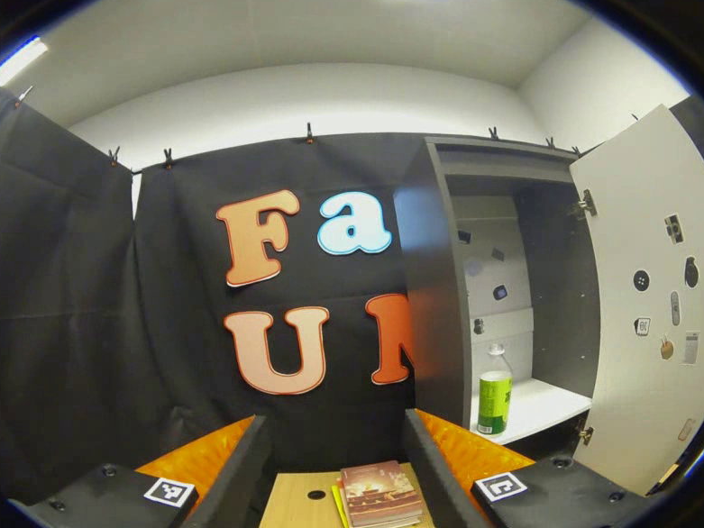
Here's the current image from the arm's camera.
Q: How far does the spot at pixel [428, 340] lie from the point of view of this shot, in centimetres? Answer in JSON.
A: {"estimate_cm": 60.3}
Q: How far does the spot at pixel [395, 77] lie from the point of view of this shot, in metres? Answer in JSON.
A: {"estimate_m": 1.342}
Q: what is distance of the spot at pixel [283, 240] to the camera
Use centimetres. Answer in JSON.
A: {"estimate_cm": 89.9}
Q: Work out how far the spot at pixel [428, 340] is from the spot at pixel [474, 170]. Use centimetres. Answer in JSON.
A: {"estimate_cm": 41.5}
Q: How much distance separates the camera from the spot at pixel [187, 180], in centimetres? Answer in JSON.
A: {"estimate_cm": 91.9}
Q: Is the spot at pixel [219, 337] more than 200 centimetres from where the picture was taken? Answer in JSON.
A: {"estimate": false}
